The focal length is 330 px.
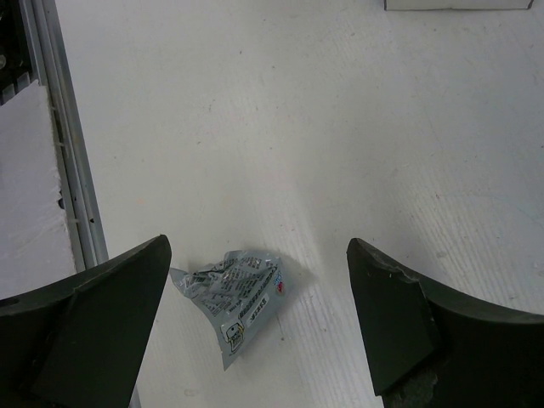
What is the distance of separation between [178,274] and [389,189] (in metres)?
0.178

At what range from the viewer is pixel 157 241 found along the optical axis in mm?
137

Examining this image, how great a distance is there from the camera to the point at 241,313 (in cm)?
26.5

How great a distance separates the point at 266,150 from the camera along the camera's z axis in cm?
27.8

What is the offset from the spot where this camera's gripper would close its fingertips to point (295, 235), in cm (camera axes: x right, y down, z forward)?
(2.4, 0.4, 11.2)

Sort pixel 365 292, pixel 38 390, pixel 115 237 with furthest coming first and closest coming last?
pixel 115 237, pixel 365 292, pixel 38 390

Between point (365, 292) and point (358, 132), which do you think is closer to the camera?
point (365, 292)

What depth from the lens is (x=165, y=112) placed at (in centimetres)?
32.3

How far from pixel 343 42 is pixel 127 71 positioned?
0.746ft

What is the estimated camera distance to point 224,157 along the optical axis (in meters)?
0.293

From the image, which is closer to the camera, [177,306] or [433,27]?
[433,27]

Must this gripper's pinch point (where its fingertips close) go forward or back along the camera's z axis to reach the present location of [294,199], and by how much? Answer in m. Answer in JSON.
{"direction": "forward", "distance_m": 0.115}

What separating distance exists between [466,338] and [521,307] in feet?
0.616

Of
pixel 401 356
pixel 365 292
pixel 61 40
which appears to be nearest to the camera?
pixel 401 356

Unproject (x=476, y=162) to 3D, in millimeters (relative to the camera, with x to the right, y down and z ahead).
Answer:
(136, -31, 219)

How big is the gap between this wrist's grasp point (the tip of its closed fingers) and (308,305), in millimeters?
122

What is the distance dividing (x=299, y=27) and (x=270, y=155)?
111 millimetres

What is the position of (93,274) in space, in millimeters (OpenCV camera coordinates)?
(-53, 20, 98)

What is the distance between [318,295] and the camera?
250mm

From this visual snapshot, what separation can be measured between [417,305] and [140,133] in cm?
31.8

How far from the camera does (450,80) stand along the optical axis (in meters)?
0.230

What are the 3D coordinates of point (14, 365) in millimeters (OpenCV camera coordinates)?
(-48, 29, 61)

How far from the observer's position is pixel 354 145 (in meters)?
0.250

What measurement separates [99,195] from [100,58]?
0.155 m

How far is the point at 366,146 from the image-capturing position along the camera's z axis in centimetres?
24.7

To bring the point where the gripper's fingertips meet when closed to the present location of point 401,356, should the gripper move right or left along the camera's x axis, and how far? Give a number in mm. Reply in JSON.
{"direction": "right", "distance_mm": 42}

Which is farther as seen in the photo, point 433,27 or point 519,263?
point 433,27
